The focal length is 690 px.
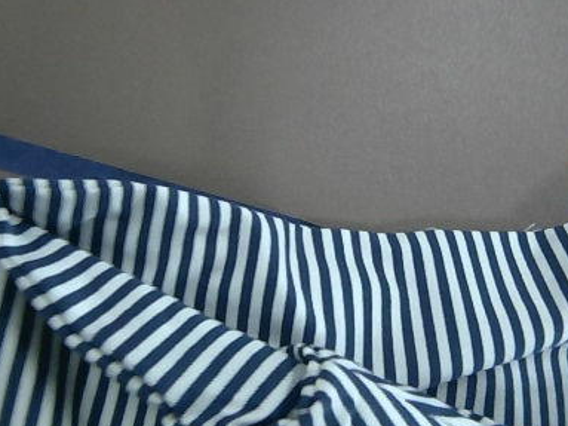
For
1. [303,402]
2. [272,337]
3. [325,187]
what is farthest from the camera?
[325,187]

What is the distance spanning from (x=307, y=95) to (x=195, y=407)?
0.350 ft

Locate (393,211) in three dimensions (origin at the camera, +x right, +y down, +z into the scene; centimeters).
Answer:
(3.7, -0.1, 23.2)

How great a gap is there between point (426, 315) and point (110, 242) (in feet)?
0.318

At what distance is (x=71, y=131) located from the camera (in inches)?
8.33

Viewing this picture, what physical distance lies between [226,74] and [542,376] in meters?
0.142

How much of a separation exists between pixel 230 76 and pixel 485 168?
9.5 centimetres

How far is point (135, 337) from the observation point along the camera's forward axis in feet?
0.592

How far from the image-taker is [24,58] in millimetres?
211

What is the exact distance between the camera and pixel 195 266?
198 mm

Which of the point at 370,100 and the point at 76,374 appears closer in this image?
the point at 76,374

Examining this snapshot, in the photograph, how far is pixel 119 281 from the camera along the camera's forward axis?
0.615 feet

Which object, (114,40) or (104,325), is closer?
(104,325)

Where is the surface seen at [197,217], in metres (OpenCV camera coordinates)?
(-0.024, 0.001, 0.198)

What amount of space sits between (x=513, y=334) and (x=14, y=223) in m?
0.151

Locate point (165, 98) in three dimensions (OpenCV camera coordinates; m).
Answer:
(-0.038, -0.036, 0.219)

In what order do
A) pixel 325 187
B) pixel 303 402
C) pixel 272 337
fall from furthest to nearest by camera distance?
pixel 325 187 > pixel 272 337 > pixel 303 402

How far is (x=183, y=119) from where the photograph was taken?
0.721 feet

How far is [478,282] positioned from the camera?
0.722 ft

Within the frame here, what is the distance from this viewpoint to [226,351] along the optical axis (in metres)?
0.184

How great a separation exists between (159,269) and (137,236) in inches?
0.44

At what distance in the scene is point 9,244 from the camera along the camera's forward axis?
18.3 centimetres

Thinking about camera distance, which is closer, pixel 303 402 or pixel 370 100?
pixel 303 402
